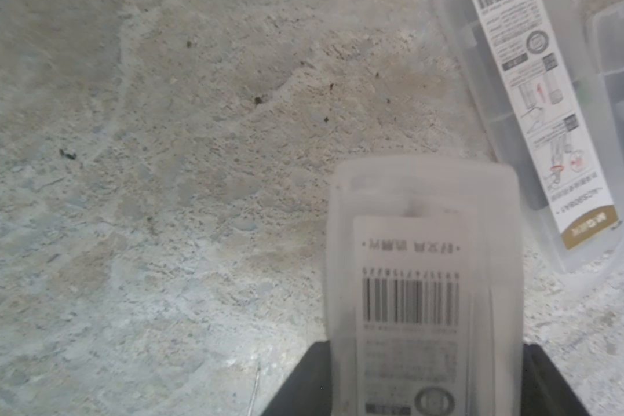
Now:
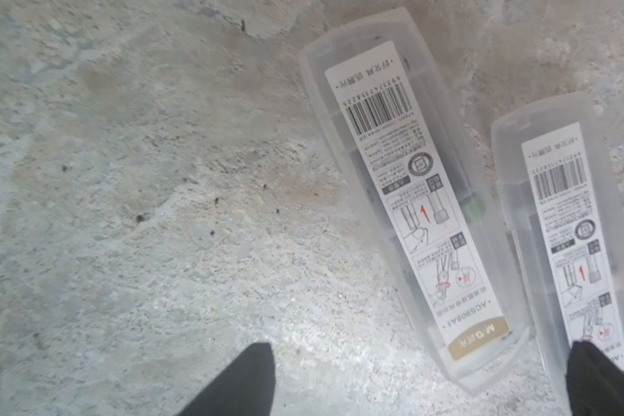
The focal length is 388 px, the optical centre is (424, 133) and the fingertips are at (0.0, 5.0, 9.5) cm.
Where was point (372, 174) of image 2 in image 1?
[493, 49]
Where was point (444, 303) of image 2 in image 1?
[558, 187]
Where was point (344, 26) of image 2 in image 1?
out of view
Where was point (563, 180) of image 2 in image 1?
out of view
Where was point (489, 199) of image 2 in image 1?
[595, 87]
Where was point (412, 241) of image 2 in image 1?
[529, 120]
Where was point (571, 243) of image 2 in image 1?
out of view
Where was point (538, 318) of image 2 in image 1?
out of view
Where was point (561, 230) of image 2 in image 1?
out of view
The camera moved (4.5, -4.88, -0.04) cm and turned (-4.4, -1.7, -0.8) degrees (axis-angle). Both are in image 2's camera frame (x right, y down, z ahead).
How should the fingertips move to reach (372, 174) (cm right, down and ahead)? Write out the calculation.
In image 1: (493, 49)
Lens distortion: small
Corrected for the turn = (493, 49) rotated by (4.4, 1.7, 0.8) degrees = (508, 18)
Parallax in y = 18 - 174 = -156 px
Pixels from centre = 18 - 133 = -115 px
Depth = (focal length · move down - pixels from centre · move ahead) / parallax = (388 · (-4.88) - (-115) · (-0.04)) / (-156) = (-1893.44 - 4.6) / (-156) = -1898.04 / (-156) = 12.2 cm
Right of the camera = (x - centre x) · depth / focal length = (372 - 424) · 12.2 / 388 = -1.6 cm
Down from the camera = (y - centre y) · depth / focal length = (174 - 133) · 12.2 / 388 = 1.3 cm
From the fingertips = (right, down, depth) - fingertips = (-1.6, 1.3, 12.2) - (0.0, 5.0, 9.5) = (-1.6, -3.7, 2.7) cm
Between the fingers? no
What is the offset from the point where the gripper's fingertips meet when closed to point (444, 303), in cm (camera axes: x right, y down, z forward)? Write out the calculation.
In image 1: (558, 187)
Lens distortion: small
Corrected for the turn = (558, 187) rotated by (4.4, 1.7, 0.8) degrees = (569, 159)
Parallax in y = 159 - 303 = -144 px
Pixels from centre = 159 - 133 = 26 px
Depth = (focal length · move down - pixels from centre · move ahead) / parallax = (388 · (-4.88) - 26 · (-0.04)) / (-144) = (-1893.44 - (-1.04)) / (-144) = -1892.4 / (-144) = 13.1 cm
Right of the camera ≈ 0.7 cm
Down from the camera ≈ 5.3 cm
From the fingertips = (right, down, depth) - fingertips = (0.7, 5.3, 13.1) - (0.0, 5.0, 9.5) = (0.7, 0.3, 3.6) cm
Between the fingers? no
